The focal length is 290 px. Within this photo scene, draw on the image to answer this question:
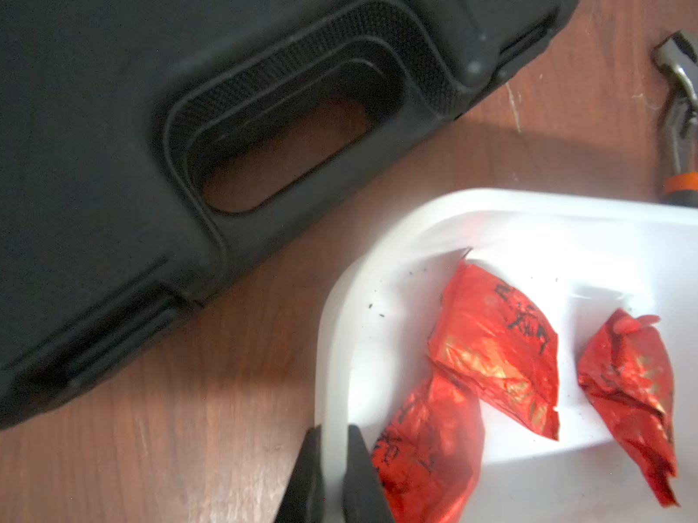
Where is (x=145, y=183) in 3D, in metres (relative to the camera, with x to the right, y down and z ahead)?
(-0.050, -0.018, 0.070)

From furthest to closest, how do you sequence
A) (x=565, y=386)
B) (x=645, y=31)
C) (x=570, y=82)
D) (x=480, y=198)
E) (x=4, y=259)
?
(x=645, y=31), (x=570, y=82), (x=565, y=386), (x=480, y=198), (x=4, y=259)

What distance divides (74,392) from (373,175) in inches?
4.23

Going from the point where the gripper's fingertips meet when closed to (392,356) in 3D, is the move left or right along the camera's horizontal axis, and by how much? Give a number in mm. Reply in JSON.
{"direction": "right", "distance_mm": 26}

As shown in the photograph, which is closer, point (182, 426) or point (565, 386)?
point (182, 426)

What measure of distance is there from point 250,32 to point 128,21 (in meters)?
0.029

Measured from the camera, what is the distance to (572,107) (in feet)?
0.656

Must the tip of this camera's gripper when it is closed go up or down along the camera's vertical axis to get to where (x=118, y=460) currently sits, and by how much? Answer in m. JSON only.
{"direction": "down", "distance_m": 0.025}

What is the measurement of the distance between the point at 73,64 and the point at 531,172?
0.214 m

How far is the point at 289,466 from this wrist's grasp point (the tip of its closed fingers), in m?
0.060

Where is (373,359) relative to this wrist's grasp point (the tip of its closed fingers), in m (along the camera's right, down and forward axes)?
(0.016, -0.007, 0.049)

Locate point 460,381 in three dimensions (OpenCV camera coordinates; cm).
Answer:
(5.1, 5.2, 13.7)

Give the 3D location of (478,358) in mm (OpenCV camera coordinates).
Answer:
(58, 41, 134)

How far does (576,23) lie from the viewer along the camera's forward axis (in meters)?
0.206

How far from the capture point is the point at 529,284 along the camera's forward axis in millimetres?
175

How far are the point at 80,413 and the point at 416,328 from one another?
0.151m

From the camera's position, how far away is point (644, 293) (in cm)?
20.2

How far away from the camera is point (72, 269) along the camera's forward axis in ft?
0.209

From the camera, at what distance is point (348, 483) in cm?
6.6

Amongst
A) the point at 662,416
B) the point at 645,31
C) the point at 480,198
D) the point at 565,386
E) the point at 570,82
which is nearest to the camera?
the point at 480,198

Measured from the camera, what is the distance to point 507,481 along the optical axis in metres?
0.163

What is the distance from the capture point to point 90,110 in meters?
0.067

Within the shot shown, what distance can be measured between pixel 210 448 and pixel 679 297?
289mm

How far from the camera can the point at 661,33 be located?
22.8cm

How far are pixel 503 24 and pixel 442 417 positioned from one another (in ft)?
0.463

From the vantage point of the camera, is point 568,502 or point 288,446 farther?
point 568,502
